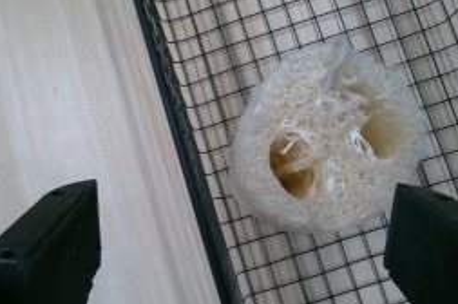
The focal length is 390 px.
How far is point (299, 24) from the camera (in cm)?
21.7
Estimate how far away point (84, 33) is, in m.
0.229
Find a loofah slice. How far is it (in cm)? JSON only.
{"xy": [326, 151], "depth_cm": 13.2}
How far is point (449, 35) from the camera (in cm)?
20.8
